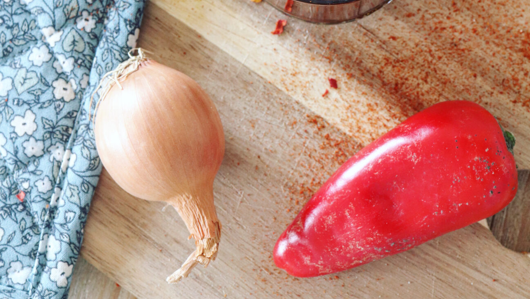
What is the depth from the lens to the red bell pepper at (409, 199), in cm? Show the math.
Opposite edges: (273, 249), (509, 148)
Actual size parallel to the image plane ≈ 9.4 cm
Size in pixels = √((509 - 273)² + (249 - 148)²) = 257 px
Focal length ≈ 1240 px
Distance = focal length × actual size / size in pixels = 1240 × 9.4 / 257 = 45.4 cm
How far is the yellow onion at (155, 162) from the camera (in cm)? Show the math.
Opposite edges: (110, 71), (213, 259)
Actual size parallel to the image plane ≈ 7.8 cm
Size in pixels = √((213 - 110)² + (259 - 71)²) = 214 px
Distance = focal length × actual size / size in pixels = 1240 × 7.8 / 214 = 45.2 cm
